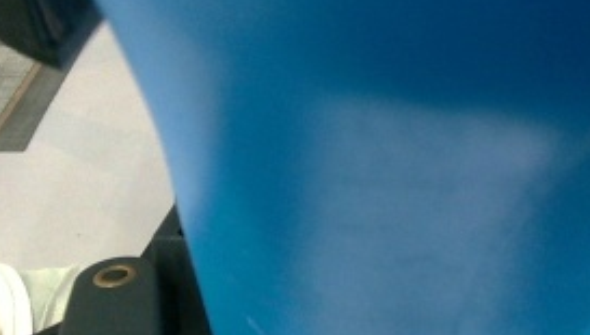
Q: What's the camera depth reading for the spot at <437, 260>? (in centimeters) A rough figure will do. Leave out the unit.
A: 5
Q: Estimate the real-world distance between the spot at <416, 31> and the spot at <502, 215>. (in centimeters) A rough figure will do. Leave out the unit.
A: 2
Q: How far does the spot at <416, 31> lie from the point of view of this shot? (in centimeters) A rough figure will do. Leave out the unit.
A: 4
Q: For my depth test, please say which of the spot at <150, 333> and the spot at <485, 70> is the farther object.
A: spot at <150, 333>
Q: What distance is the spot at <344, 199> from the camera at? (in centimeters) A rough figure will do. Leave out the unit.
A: 5
